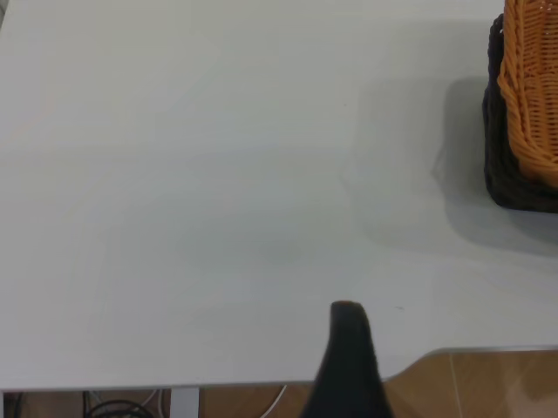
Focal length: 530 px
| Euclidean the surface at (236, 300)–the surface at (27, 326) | 18.5 centimetres |
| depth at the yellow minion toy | no yellow minion toy in this image |
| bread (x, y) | not in frame |
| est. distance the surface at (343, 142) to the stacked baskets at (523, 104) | 18.4 centimetres |
